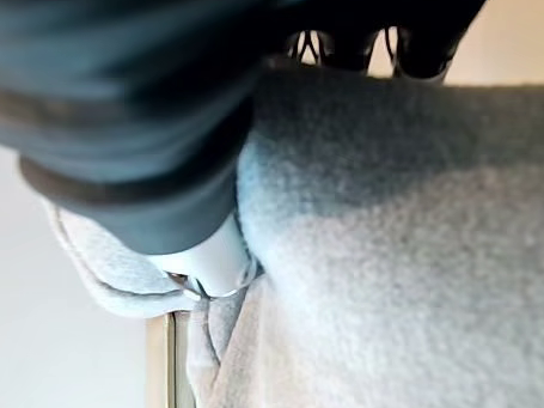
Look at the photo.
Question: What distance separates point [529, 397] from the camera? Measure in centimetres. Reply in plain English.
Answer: From the lens, point [529, 397] is about 7.0 cm away.

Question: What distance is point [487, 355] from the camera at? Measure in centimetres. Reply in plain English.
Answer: The image puts point [487, 355] at a depth of 7.4 cm.

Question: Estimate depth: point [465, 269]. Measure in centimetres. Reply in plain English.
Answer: The distance from the camera to point [465, 269] is 7.5 cm.

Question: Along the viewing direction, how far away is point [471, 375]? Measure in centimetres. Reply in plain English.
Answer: From the viewpoint of this photo, point [471, 375] is 7.5 cm away.

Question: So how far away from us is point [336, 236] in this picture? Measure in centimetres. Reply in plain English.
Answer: Looking through the camera, point [336, 236] is about 8.4 cm away.

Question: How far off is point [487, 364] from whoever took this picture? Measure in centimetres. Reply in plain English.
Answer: The distance from the camera to point [487, 364] is 7.4 cm.

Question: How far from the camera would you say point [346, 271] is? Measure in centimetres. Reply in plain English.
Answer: The camera is separated from point [346, 271] by 8.3 cm.

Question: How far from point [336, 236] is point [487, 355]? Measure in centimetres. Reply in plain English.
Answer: Taking depth into account, point [487, 355] and point [336, 236] are 3.7 cm apart.

